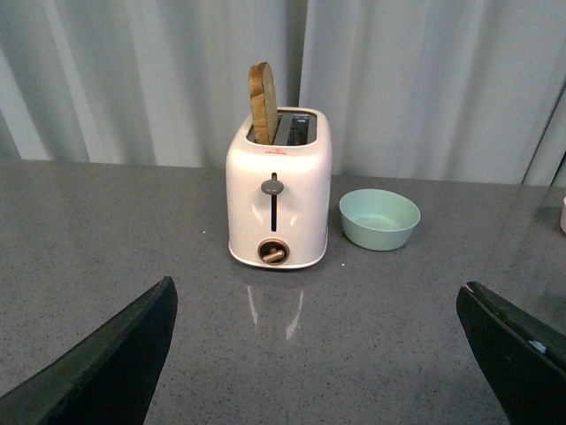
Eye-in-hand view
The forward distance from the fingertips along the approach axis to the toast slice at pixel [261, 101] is 0.36 metres.
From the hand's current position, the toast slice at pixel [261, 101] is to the left.
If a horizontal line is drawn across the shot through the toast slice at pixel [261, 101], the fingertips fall below it.
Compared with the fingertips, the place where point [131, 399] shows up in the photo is lower.
